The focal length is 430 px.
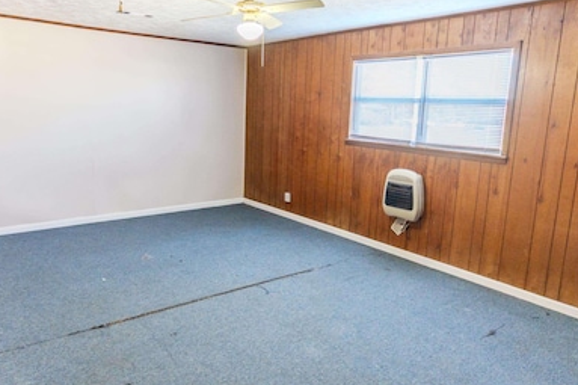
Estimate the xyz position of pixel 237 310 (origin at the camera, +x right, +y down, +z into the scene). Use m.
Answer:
(-0.38, 0.86, 3.15)

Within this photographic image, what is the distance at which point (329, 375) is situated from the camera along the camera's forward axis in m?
2.44

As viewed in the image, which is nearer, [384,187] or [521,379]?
[521,379]

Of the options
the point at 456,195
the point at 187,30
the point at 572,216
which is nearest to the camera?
the point at 572,216

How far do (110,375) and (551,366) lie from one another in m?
2.57

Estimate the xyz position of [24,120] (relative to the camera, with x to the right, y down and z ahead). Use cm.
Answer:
(-287, -79, 456)

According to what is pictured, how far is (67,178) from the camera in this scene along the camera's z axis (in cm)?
492

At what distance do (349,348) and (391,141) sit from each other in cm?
238

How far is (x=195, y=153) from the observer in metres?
5.95

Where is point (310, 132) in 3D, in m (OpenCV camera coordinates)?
(0.25, -0.75, 5.26)

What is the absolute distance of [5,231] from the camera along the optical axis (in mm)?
4591

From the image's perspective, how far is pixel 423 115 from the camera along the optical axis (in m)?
4.14

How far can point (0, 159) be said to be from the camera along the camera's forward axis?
448cm

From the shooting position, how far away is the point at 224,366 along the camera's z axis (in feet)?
8.16

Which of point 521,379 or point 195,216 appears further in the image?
point 195,216

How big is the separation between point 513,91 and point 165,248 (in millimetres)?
3507

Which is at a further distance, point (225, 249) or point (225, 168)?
point (225, 168)

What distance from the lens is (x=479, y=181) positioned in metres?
3.75

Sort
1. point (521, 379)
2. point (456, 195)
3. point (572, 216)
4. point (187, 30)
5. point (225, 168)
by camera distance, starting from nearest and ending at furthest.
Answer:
1. point (521, 379)
2. point (572, 216)
3. point (456, 195)
4. point (187, 30)
5. point (225, 168)

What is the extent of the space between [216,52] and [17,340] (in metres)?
4.35

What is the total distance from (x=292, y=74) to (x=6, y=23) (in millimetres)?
3147

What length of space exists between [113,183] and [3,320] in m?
2.64

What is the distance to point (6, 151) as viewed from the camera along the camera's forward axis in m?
4.51
